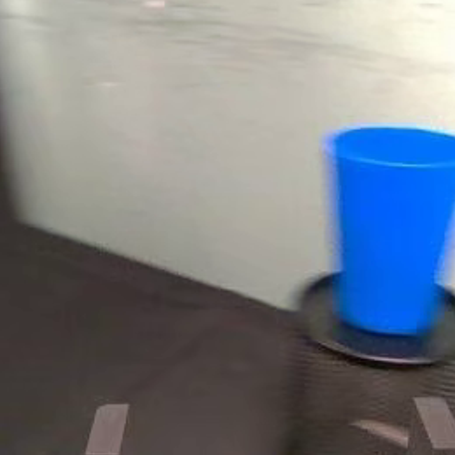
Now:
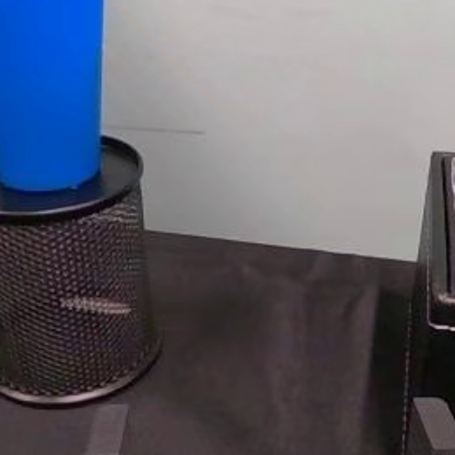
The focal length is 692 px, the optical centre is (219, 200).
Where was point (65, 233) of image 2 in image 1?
[399, 381]
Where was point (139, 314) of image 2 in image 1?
out of view
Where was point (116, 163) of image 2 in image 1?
[444, 313]
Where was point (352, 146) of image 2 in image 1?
out of view
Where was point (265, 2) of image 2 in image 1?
out of view
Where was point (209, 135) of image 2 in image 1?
out of view
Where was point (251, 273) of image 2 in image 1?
out of view
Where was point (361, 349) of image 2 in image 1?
out of view
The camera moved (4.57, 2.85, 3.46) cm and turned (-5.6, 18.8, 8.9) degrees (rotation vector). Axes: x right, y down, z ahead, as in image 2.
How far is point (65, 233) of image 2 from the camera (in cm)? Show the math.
Same point in image 1: (399, 381)
Lens distortion: small
Without the rotation = (399, 381) rotated by (5.6, -18.8, -8.9) degrees = (187, 294)
Parallax in x = 187 - 65 = 122 px
Pixels from centre = 187 - 219 = -32 px
Depth = (focal length * move right - pixels from centre * move ahead) / parallax = (692 * 4.57 - (-32) * 3.46) / 122 = (3162.44 - (-110.72)) / 122 = 3273.16 / 122 = 26.8 cm
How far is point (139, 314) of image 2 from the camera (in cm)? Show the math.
Same point in image 1: out of view, so can't triangulate
Estimated depth ≈ 31.5 cm
